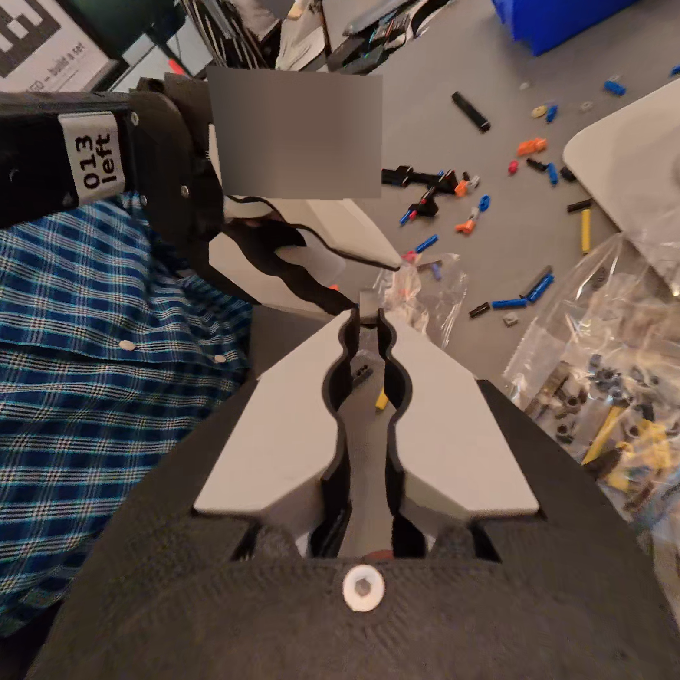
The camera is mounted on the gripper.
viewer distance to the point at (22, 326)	24cm
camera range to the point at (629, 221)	23cm
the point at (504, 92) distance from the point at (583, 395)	36cm
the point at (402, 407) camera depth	9cm
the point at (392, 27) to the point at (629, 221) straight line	70cm
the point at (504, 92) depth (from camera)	38cm
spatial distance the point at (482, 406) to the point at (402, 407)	2cm
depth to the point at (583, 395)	19cm
